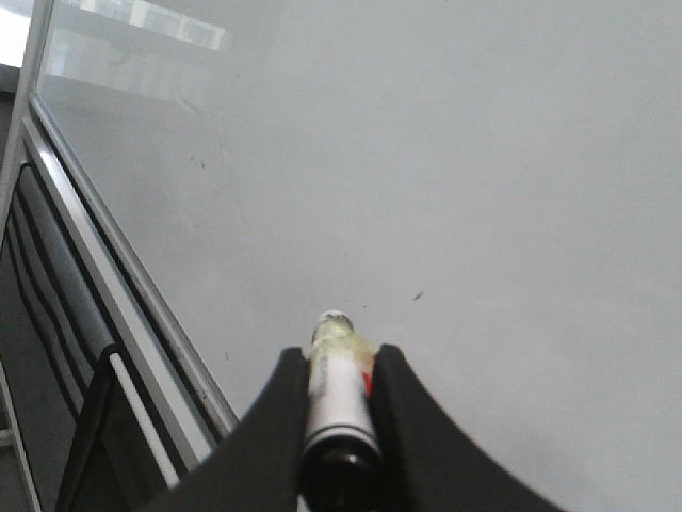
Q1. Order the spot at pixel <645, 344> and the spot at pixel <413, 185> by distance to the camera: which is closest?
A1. The spot at pixel <645, 344>.

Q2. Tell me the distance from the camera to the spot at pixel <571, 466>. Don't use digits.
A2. Twenty centimetres.

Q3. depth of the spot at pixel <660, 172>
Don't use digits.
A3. Eighteen centimetres.

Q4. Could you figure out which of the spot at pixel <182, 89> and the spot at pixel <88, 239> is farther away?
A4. The spot at pixel <88, 239>.

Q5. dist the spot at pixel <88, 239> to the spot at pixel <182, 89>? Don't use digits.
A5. Twenty-three centimetres.

